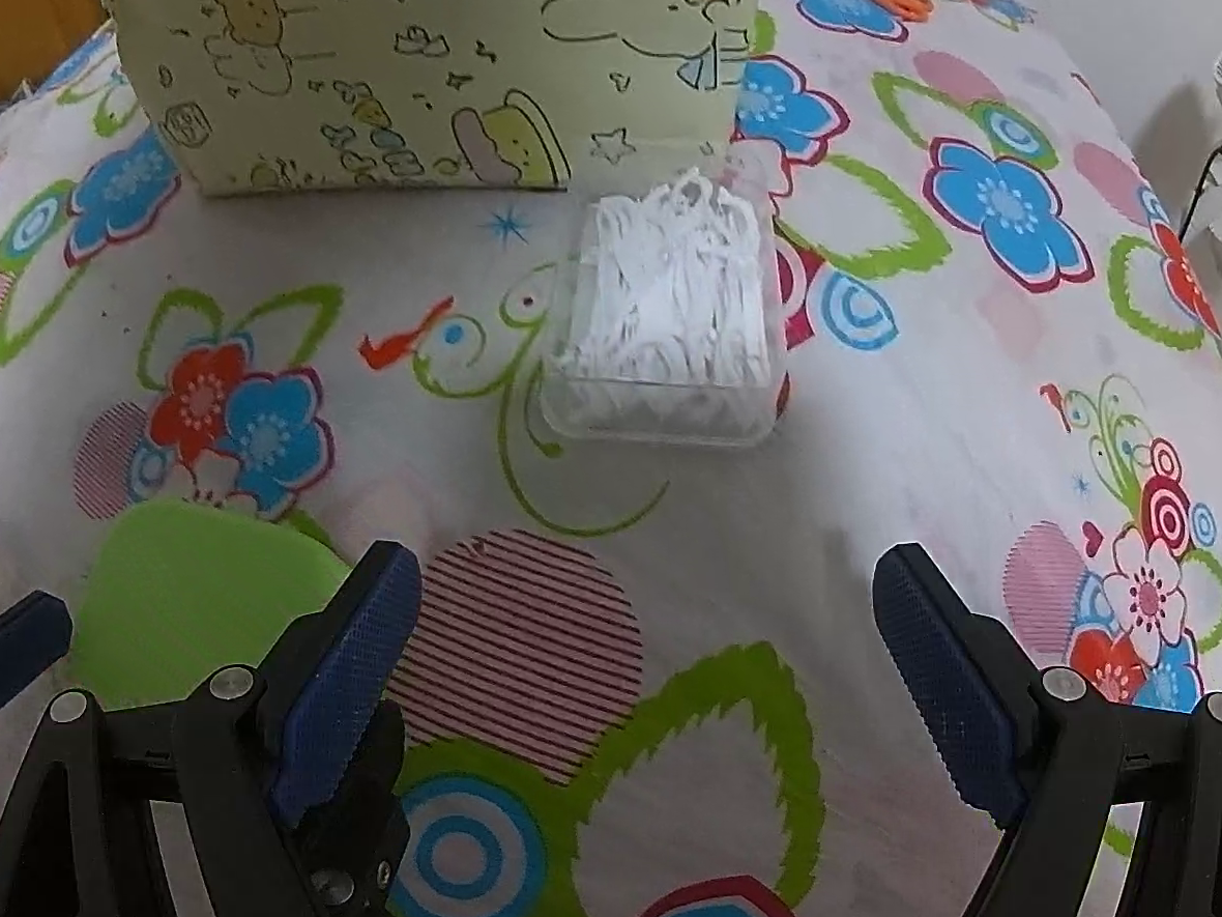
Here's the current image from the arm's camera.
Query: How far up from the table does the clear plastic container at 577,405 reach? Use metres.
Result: I'd say 0.015 m.
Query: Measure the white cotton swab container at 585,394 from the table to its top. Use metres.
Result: It stands 0.015 m high.
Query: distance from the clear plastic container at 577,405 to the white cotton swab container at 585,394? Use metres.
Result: About 0.003 m, straight-line.
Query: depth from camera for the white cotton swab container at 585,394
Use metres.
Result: Approximately 0.149 m.
